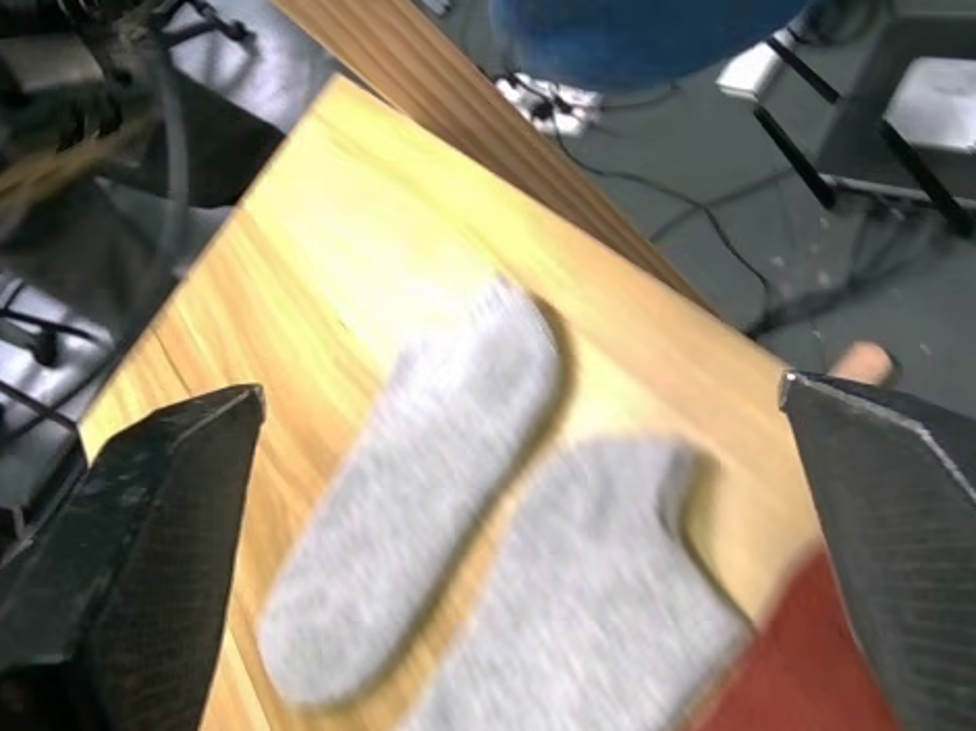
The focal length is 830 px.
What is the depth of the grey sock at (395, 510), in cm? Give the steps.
Real span ≈ 18.5 cm
Edge pixels: (283, 695), (528, 295)
Apparent span = √((528 - 283)² + (695 - 295)²) = 469 px
Depth = focal length · real span / apparent span = 830 · 18.5 / 469 = 32.7 cm
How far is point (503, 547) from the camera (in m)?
0.297
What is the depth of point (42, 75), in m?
0.104
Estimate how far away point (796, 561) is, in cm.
24.1
